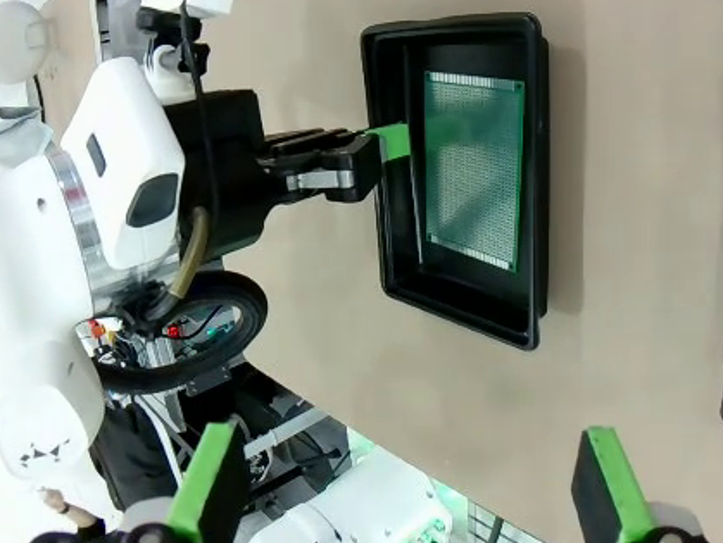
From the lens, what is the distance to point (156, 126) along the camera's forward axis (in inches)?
9.83

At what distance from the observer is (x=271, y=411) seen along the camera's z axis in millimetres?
2607

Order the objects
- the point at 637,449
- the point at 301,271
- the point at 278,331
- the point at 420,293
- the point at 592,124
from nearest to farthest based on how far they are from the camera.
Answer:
the point at 592,124
the point at 637,449
the point at 420,293
the point at 301,271
the point at 278,331

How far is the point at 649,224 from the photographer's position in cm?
29.9

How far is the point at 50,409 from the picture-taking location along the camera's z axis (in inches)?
9.60

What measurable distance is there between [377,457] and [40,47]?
5.214 ft

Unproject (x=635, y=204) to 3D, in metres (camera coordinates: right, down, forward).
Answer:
(0.145, -0.036, 0.302)

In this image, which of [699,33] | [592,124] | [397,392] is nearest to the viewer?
[699,33]

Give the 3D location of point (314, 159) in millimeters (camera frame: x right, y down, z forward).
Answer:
(-25, -60, 329)

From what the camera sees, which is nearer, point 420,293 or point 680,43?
point 680,43

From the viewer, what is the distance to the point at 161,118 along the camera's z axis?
9.99 inches

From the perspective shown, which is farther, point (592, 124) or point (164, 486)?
point (164, 486)

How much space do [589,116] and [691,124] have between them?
59 mm

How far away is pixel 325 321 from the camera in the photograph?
587 mm

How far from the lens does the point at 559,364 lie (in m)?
0.378

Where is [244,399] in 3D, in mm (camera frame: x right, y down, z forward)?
(-520, 560, 2645)

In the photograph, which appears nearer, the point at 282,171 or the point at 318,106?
the point at 282,171

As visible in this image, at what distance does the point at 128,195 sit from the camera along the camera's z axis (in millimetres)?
247

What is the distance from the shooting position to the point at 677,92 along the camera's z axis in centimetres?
26.3

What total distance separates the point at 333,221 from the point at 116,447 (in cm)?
150.2

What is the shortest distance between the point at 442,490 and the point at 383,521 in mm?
85

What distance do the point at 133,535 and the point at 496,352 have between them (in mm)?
351

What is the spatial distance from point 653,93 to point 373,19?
0.212 m
